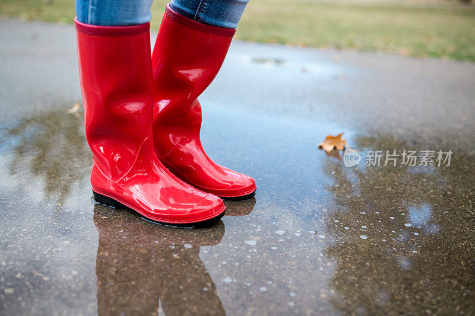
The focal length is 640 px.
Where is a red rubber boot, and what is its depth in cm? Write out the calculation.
Position in the image: (130, 129)
Opposite edges: (91, 26), (166, 223)
Span in the image = sqrt((166 - 91)^2 + (223 - 26)^2) = 211 px
True span ≈ 37.7 cm
Distance from the camera = focal length * true span / span in the image = 640 * 37.7 / 211 = 114.4 cm
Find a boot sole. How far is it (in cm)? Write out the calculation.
Position in the image: (178, 225)
Opposite edges: (94, 198), (217, 220)
Span in the image = sqrt((217 - 94)^2 + (220 - 198)^2) = 125 px
True span ≈ 23.7 cm
Distance from the camera = focal length * true span / span in the image = 640 * 23.7 / 125 = 121.3 cm
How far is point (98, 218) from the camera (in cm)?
117.6
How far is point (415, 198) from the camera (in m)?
1.344
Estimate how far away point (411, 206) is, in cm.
130.6
